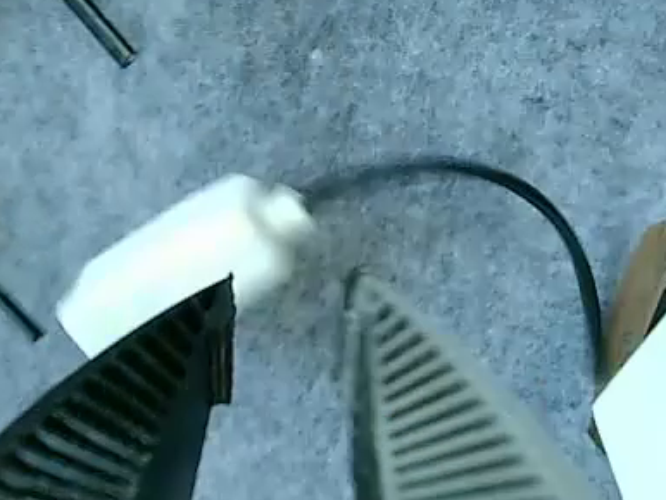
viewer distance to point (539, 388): 9 in.
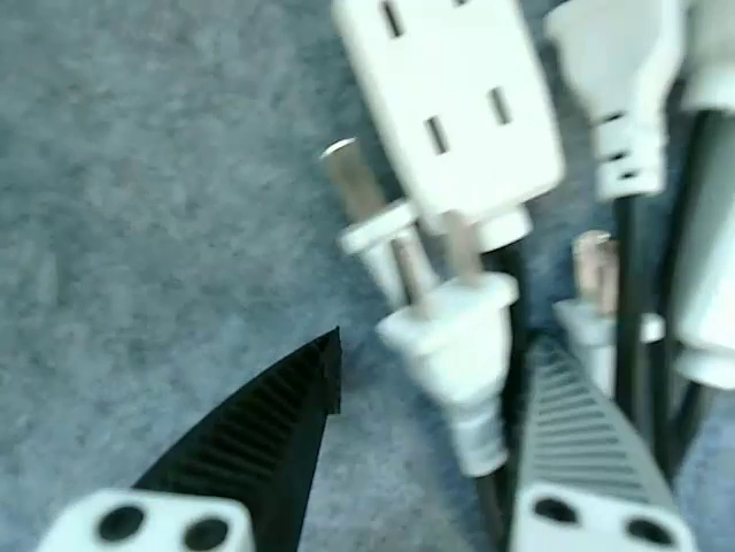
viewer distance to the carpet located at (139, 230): 5 in.
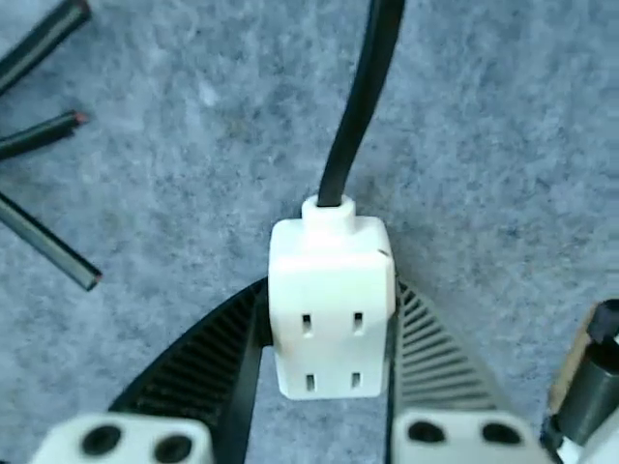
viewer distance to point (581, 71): 4 in.
